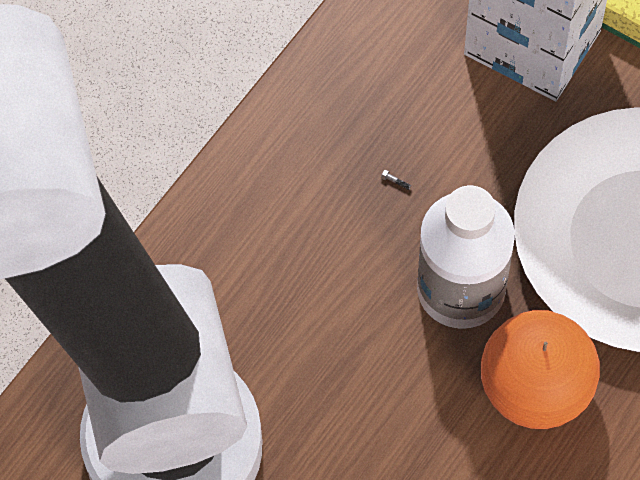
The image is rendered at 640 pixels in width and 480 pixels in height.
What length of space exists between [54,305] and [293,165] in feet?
1.385

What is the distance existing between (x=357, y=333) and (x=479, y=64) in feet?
0.708

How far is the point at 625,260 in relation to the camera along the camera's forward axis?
4.712 ft

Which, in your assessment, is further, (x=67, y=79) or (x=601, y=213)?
(x=601, y=213)

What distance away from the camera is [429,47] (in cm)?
150.9

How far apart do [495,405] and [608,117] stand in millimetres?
224

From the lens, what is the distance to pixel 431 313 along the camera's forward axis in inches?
55.93

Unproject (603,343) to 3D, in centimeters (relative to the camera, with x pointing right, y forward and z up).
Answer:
(18.3, 141.6, -6.7)

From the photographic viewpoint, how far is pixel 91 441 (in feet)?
4.450

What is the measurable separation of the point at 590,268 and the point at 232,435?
30.2cm

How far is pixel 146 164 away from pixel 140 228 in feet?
2.581

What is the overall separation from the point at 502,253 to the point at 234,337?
0.192 metres

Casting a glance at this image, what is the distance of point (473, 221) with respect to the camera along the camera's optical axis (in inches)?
51.94

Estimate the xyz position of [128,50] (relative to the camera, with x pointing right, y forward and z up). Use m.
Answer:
(-0.200, 2.292, 0.198)

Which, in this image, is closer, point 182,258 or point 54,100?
point 54,100

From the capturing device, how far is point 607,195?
57.32 inches

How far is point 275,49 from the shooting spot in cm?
229.0

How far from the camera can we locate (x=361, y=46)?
1.510 meters

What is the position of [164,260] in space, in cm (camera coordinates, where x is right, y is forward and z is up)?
(-10.3, 144.5, -1.4)

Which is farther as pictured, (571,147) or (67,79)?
(571,147)

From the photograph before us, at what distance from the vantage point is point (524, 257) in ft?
4.653
